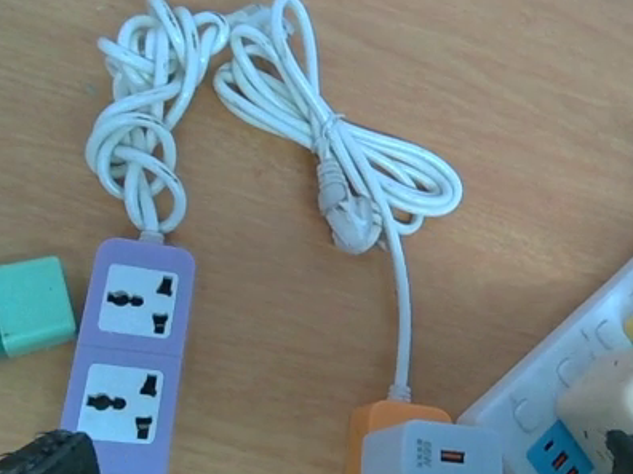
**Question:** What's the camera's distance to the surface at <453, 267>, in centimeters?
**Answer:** 40.2 cm

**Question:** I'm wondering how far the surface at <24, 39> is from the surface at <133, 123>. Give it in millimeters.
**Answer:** 101 mm

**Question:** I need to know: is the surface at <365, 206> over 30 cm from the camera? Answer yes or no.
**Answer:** yes

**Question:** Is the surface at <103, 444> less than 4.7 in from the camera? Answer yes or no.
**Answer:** no

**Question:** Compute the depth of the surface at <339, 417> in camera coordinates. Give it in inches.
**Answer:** 13.6 in

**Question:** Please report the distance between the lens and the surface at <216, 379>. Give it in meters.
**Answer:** 0.334 m

